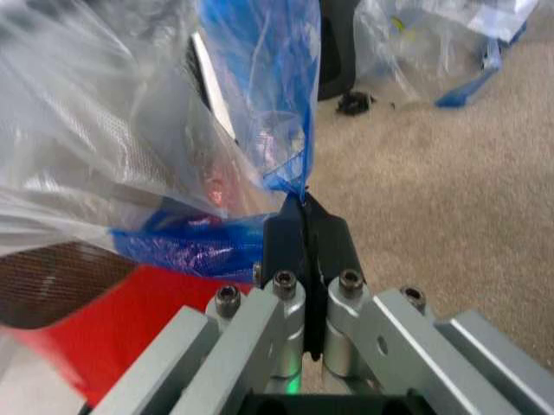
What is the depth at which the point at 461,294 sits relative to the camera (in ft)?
1.147

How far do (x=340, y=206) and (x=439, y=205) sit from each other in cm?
16.4

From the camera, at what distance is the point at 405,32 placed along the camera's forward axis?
0.585 m

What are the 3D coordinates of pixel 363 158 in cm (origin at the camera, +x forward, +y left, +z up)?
(57.4, -18.0, 7.5)

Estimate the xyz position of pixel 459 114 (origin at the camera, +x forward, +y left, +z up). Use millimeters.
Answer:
(518, -342, 130)

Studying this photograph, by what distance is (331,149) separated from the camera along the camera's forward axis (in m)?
0.642

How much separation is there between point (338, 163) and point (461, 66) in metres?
0.254

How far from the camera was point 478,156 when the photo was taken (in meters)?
0.450

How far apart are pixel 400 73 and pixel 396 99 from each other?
1.65 inches

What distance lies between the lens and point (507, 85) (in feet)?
1.654

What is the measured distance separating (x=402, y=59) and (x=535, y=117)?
0.234 meters

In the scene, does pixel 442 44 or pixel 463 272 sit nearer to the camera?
pixel 463 272

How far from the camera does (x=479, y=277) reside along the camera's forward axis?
1.151 ft

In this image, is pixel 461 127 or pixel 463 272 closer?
pixel 463 272

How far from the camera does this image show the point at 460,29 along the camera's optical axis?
19.00 inches

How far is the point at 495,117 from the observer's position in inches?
18.80

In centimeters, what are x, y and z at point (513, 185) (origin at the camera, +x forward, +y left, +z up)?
(39.7, -34.1, 2.3)

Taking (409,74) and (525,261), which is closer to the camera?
(525,261)

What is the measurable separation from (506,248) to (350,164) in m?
0.289

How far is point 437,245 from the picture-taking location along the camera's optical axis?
0.399 m

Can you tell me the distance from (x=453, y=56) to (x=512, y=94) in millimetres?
111
